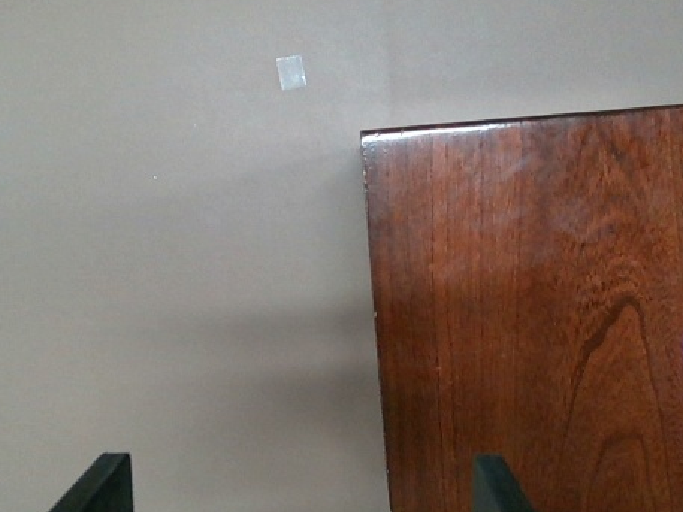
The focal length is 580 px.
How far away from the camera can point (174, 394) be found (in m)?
0.587

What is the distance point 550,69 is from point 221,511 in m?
0.549

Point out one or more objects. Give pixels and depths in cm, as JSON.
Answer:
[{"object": "small pale tape square", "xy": [292, 72], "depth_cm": 54.2}]

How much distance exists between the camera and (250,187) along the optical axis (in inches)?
21.93

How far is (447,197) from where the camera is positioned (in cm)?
35.0

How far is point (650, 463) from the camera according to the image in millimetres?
371

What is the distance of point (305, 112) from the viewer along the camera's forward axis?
1.793ft

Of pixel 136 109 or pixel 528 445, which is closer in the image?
pixel 528 445

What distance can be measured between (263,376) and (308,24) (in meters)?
0.344

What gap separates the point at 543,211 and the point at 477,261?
5.0cm

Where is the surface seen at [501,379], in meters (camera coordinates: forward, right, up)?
(0.365, 0.100, -0.078)

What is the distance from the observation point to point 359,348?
576 millimetres

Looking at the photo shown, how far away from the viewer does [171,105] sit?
0.548 metres

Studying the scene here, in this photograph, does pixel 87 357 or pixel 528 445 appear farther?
pixel 87 357

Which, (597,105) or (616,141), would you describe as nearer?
(616,141)

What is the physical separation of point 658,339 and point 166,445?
467 mm

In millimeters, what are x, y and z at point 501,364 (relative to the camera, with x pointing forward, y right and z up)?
(364, 100, -68)

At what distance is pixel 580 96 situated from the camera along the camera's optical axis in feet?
1.771
